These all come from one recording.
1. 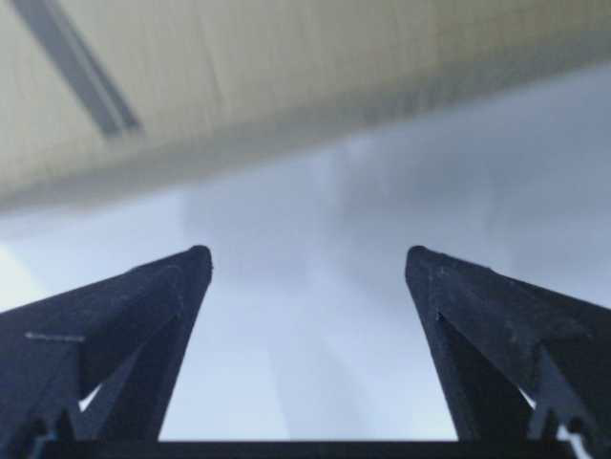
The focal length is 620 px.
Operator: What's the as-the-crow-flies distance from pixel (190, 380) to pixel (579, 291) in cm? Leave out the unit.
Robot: 16.4
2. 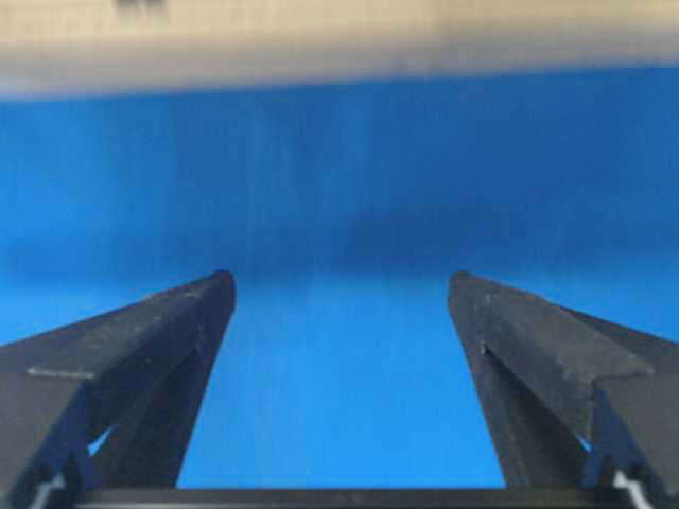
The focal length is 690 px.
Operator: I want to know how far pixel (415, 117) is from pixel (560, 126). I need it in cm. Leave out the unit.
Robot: 4.2
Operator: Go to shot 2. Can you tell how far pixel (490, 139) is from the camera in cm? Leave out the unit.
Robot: 19.8
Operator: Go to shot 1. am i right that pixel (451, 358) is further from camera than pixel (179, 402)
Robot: no
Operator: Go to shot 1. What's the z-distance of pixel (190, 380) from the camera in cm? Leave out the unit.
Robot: 26.6
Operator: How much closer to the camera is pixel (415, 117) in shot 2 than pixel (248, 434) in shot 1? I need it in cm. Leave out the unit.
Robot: 7.1
